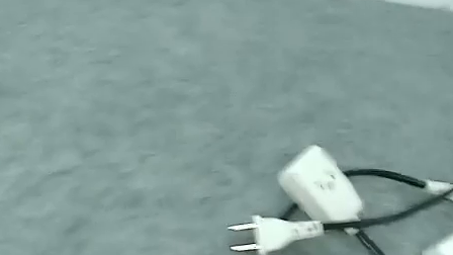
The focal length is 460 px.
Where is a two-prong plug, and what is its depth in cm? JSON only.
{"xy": [274, 234], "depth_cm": 26.6}
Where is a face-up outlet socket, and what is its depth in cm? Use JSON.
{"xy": [311, 180], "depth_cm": 28.0}
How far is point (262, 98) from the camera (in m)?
0.355
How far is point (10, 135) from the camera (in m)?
0.307
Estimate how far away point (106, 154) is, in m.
0.308
